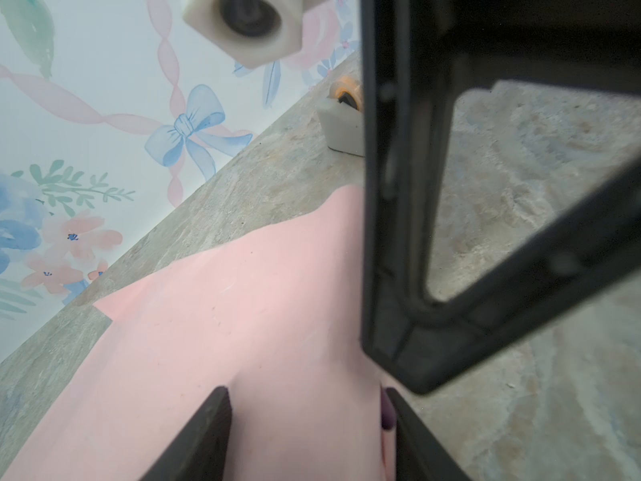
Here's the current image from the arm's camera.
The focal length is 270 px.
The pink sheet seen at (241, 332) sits 10.5 centimetres from the camera.
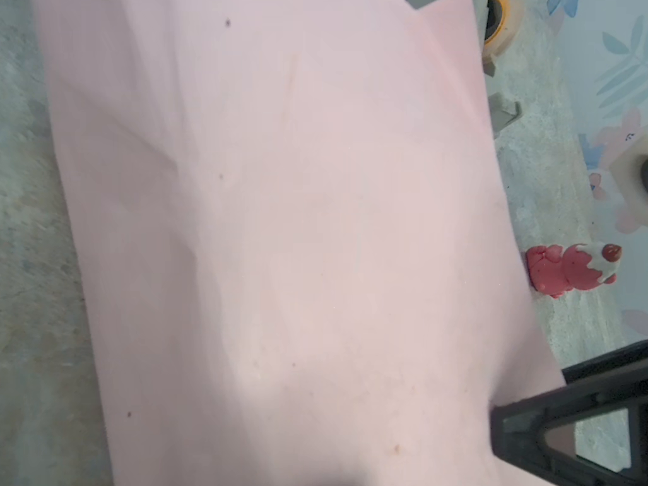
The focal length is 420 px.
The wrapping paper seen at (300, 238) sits 9.6 centimetres from the camera.
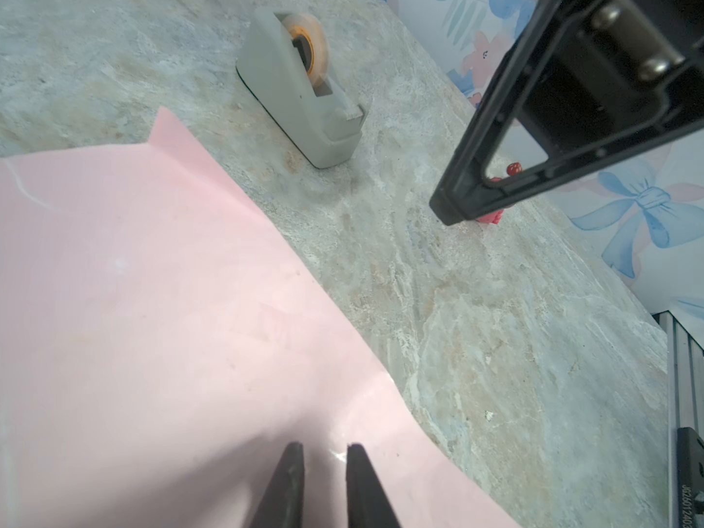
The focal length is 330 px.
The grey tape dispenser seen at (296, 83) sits 25.3 centimetres from the camera.
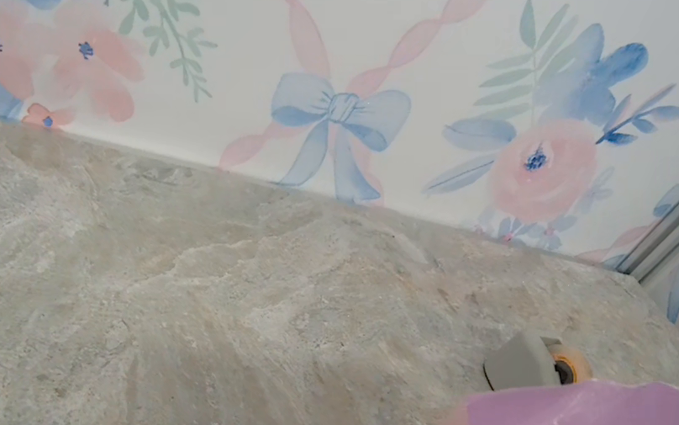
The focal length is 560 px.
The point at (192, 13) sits 48.2 centimetres from the camera.
